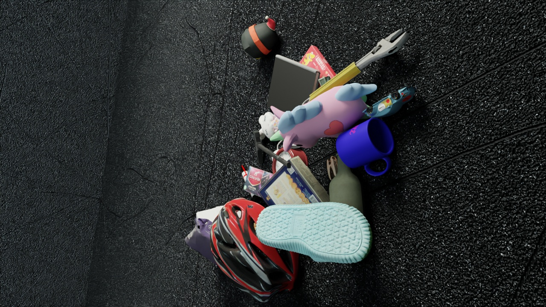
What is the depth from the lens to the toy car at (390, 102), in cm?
76.4
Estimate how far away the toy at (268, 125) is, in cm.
110.3
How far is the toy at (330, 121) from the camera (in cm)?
83.2
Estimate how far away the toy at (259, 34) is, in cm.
114.1
